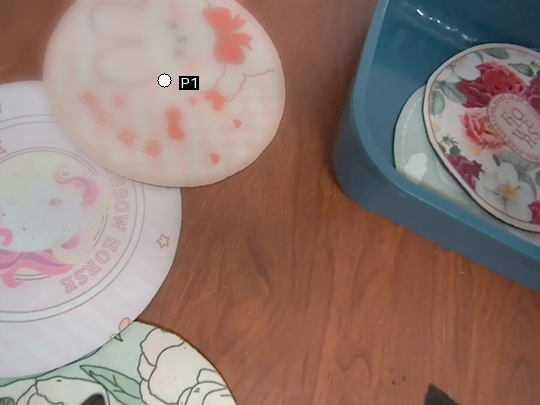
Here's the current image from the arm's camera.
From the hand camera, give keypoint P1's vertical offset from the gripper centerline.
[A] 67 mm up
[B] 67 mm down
A
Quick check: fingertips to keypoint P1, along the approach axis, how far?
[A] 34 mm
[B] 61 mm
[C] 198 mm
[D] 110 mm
C
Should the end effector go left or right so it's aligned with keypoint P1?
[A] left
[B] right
A
